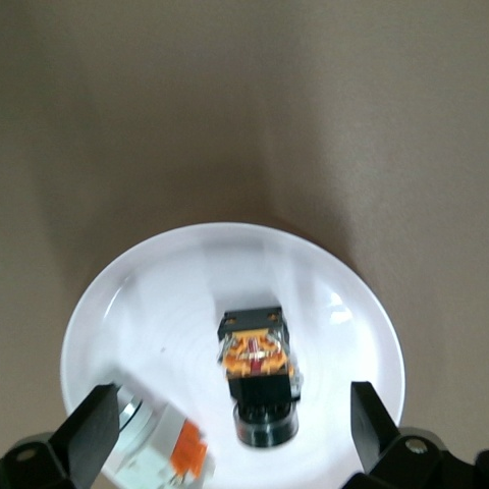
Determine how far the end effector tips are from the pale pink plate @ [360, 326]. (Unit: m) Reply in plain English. The distance from the fingertips to the pale pink plate @ [360, 326] is 0.082 metres.
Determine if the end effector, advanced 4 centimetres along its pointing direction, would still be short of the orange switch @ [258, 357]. no
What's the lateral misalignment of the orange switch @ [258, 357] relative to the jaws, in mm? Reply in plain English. In the left-right direction, the orange switch @ [258, 357] is displaced from the claw by 10 millimetres to the right.
